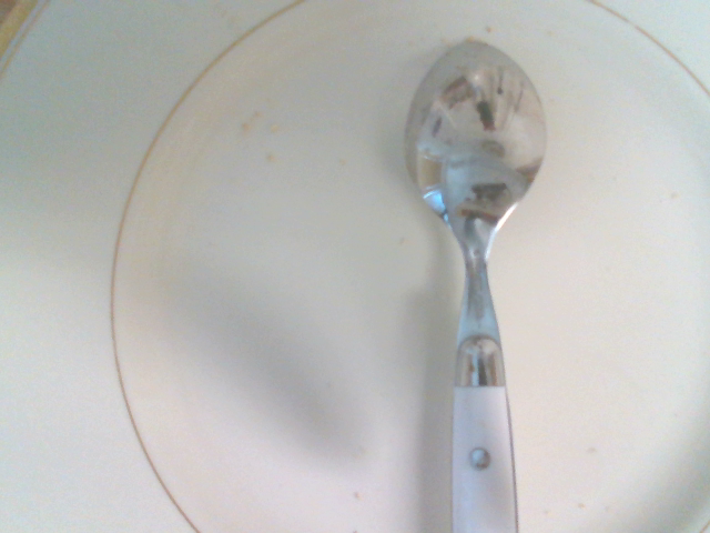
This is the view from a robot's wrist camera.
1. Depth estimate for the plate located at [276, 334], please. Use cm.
~17.5 centimeters.
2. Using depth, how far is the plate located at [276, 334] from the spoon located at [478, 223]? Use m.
~0.059 meters.
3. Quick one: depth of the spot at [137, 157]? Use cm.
~17.2 centimeters.
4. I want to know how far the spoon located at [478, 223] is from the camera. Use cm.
~16.7 centimeters.
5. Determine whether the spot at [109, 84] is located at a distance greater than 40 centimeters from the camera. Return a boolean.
False
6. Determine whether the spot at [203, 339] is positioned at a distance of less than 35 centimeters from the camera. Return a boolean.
True
